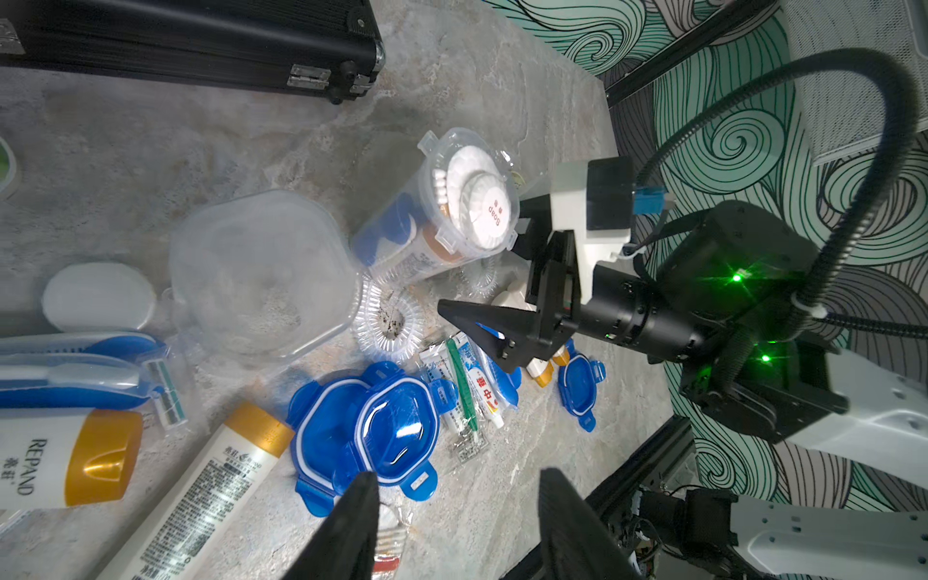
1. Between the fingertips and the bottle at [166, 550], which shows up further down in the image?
the bottle at [166, 550]
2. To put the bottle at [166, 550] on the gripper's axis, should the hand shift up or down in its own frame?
down
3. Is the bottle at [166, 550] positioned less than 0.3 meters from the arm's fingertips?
yes
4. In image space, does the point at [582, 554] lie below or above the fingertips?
below
